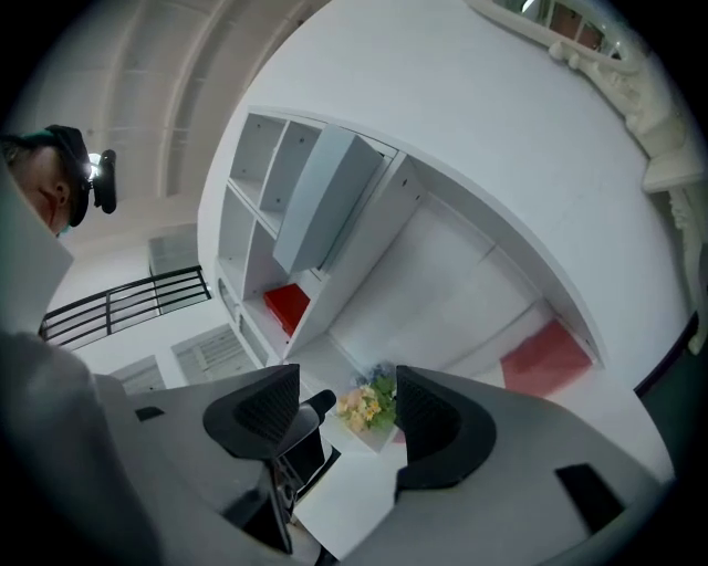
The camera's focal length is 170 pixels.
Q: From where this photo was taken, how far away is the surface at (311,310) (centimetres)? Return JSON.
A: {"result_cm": 42.4}
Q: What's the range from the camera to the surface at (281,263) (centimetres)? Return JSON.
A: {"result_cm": 30.4}
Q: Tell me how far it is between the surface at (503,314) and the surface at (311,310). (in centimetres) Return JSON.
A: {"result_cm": 54.1}
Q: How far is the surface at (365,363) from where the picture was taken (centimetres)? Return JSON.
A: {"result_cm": 71.2}
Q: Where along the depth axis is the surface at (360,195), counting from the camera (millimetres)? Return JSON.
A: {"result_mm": 271}
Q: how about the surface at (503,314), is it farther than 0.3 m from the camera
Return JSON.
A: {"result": true}
